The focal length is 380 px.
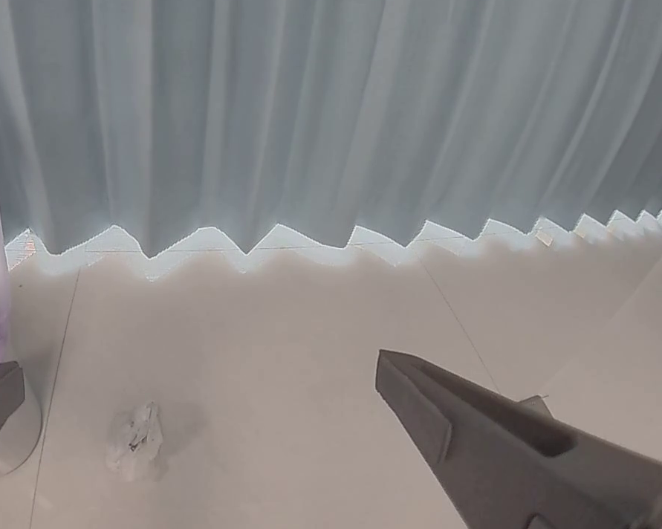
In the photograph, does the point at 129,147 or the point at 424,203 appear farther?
the point at 424,203

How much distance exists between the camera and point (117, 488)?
45.6 centimetres

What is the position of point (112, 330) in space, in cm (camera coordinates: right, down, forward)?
(-37.9, 13.4, 62.0)

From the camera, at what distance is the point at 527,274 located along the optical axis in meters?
0.94

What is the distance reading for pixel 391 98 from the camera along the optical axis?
2.177ft

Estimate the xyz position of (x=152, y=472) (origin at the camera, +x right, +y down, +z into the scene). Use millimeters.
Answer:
(-228, 307, 488)

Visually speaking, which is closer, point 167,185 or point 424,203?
point 167,185

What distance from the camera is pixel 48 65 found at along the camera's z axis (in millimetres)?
433

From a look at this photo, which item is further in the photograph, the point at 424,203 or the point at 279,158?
the point at 424,203

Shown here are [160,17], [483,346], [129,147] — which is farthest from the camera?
[483,346]

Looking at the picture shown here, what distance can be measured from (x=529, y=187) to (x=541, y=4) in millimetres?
439

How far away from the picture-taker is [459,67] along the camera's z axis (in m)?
0.66

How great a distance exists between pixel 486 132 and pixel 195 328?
2.290 ft

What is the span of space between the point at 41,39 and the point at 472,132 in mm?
821

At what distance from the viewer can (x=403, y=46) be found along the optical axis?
60.0 cm

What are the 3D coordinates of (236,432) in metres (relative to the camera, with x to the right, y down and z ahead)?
(-0.128, 0.258, 0.565)

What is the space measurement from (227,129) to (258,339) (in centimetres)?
38.9

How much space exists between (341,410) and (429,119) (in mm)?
538

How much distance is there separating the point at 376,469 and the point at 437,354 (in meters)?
0.25

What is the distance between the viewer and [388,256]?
0.91 meters

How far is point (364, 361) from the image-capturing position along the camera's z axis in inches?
27.78

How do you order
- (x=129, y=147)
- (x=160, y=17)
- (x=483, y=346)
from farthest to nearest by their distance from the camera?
(x=483, y=346) > (x=129, y=147) > (x=160, y=17)

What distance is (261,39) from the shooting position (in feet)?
1.72
